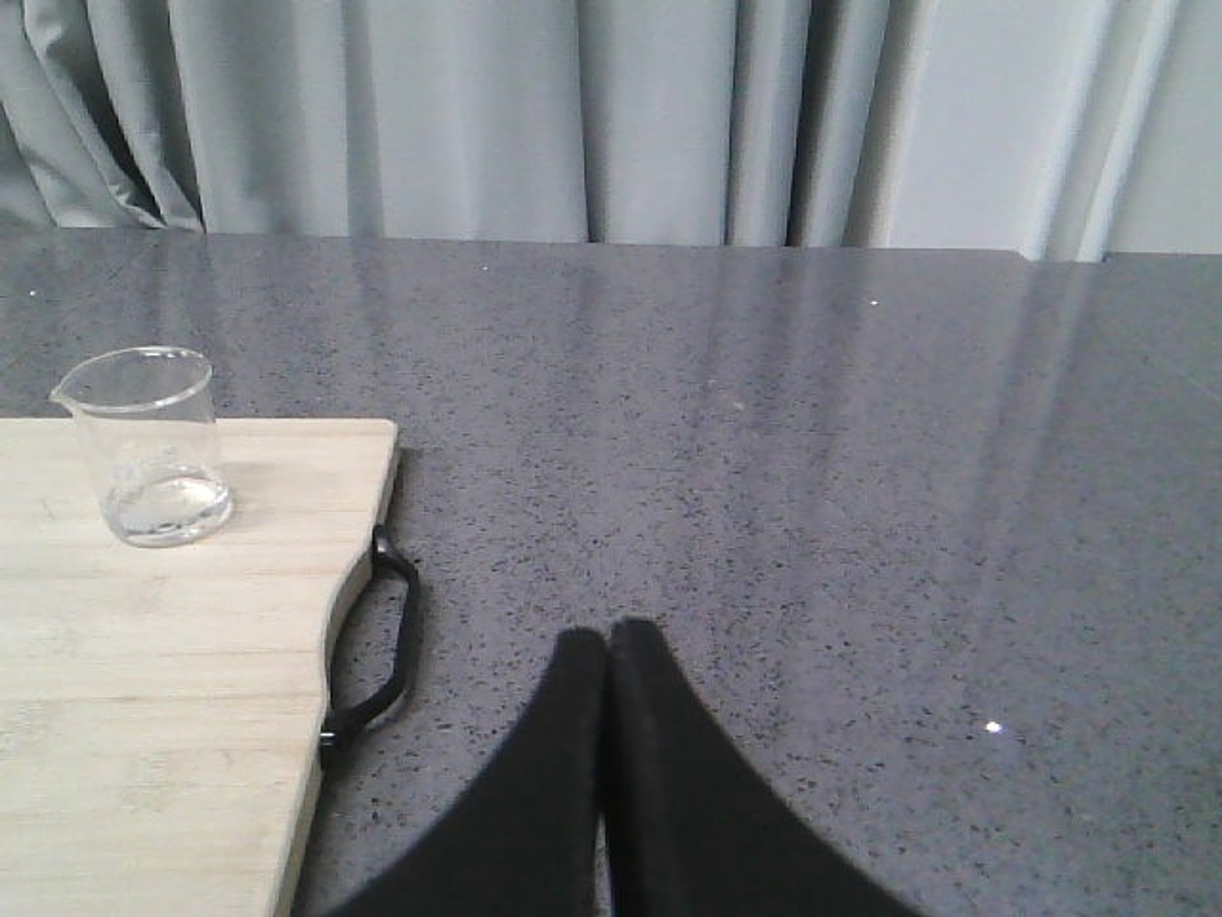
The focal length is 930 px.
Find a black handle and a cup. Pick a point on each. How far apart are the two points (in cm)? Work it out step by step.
Black handle: pixel (346, 725), depth ≈ 28.8 cm
Cup: pixel (138, 402), depth ≈ 33.6 cm
Difference in the image plane ≈ 13.4 cm
Depth difference = 33.6 - 28.8 = 4.8 cm
Distance = sqrt(difference in the image plane^2 + depth difference^2) = sqrt(13.4^2 + 4.8^2) = 14.2 cm
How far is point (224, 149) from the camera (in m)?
0.70
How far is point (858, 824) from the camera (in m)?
0.28
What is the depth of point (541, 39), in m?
0.68
